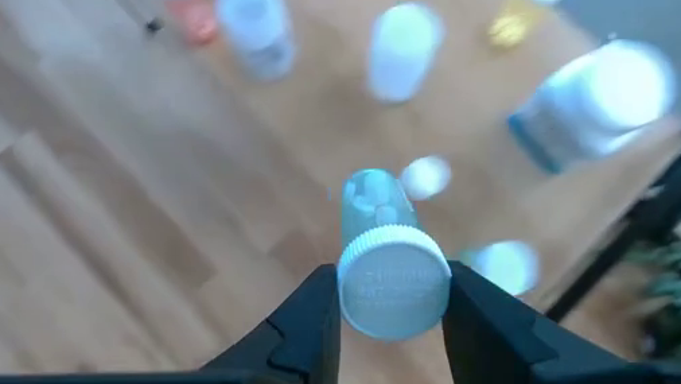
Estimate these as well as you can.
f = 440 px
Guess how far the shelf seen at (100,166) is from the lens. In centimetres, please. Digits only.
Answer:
42.0
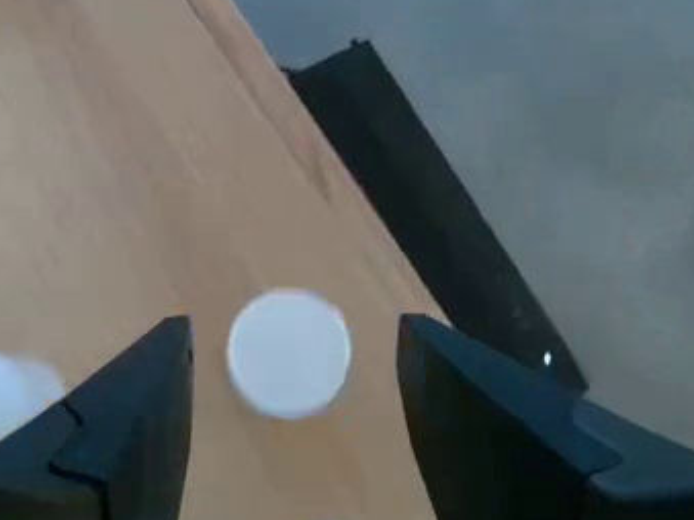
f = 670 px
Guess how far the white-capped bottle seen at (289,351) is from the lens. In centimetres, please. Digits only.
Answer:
19.7
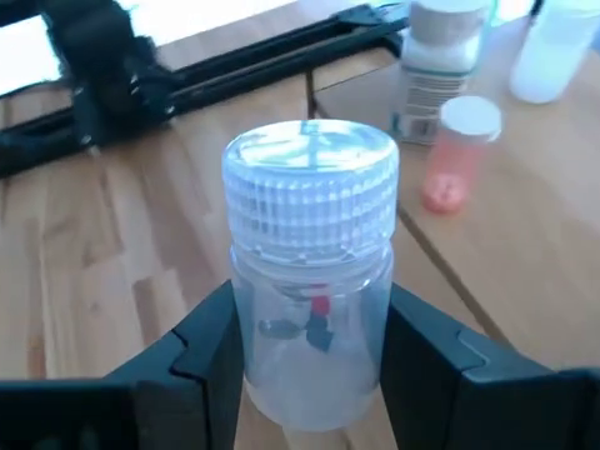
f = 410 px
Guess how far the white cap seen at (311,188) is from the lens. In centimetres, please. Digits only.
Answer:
7.1
